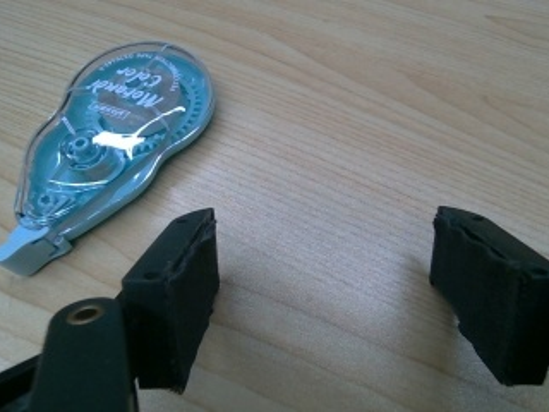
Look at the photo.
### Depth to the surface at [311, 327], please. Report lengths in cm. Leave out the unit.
10.2

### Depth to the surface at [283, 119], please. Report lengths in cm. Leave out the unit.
14.2

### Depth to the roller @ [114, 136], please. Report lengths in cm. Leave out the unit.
12.4

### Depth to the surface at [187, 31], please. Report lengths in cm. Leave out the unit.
17.1

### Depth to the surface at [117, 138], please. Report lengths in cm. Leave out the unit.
12.3

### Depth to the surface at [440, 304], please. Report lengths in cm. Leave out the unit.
10.3

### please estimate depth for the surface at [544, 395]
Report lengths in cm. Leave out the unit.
7.7

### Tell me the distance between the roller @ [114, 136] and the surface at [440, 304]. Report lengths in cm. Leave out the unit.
11.3

